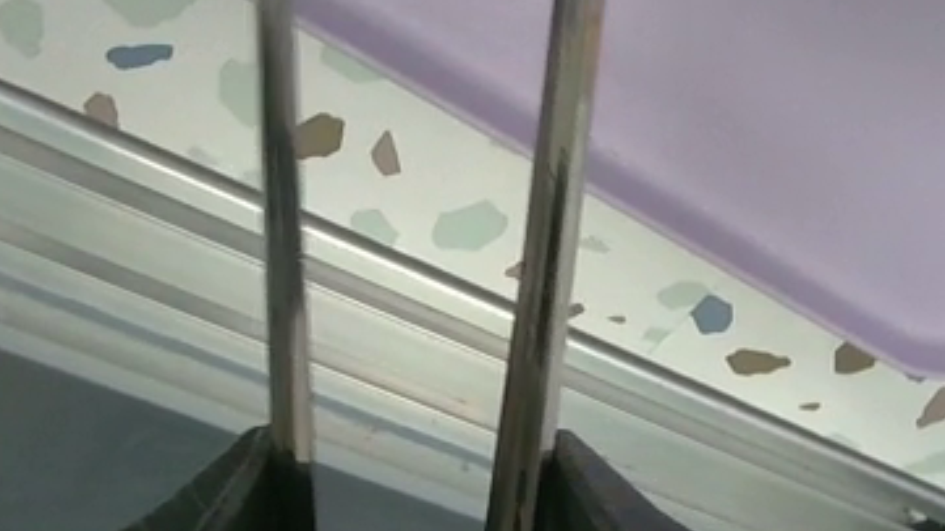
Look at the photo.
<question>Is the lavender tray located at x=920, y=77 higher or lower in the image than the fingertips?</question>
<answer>Higher</answer>
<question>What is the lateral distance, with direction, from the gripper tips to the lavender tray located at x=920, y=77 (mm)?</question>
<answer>Right by 119 mm</answer>
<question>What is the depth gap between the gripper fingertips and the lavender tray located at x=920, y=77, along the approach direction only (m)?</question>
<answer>About 0.119 m</answer>
